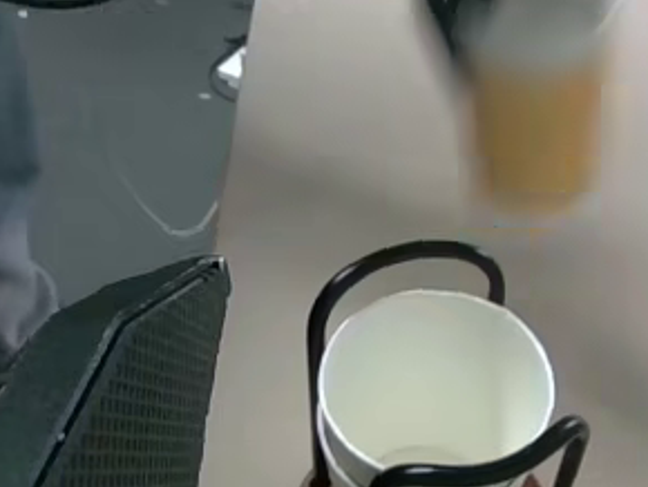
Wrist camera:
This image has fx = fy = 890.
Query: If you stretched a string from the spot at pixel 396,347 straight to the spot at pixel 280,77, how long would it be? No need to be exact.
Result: 13 in.
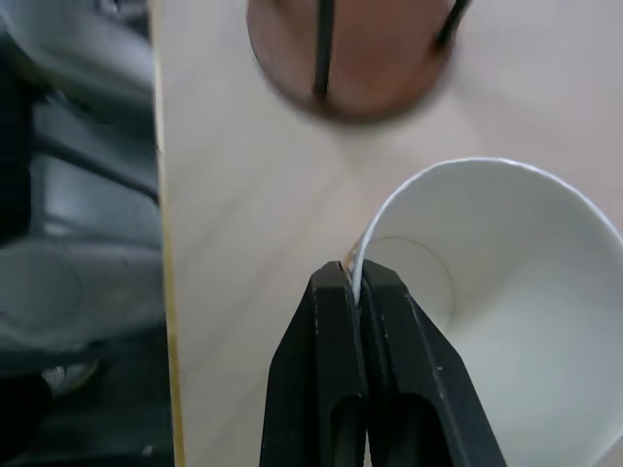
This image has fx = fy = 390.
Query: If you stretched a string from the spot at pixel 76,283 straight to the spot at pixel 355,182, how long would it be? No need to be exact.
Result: 10 in.
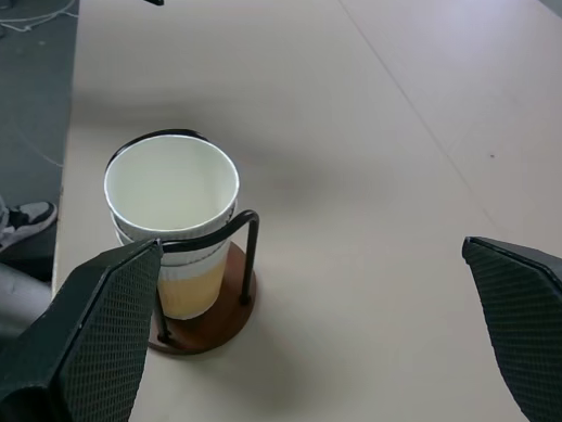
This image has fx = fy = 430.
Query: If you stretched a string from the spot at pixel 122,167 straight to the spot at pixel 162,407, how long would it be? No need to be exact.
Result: 6 in.
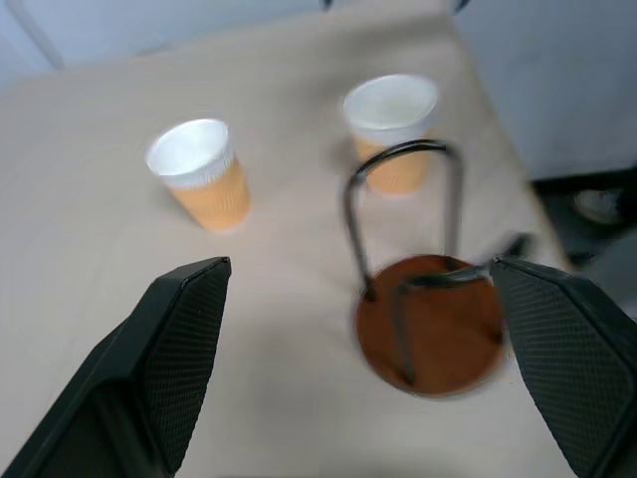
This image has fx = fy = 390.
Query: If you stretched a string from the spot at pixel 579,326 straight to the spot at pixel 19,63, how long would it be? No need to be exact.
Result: 43 in.
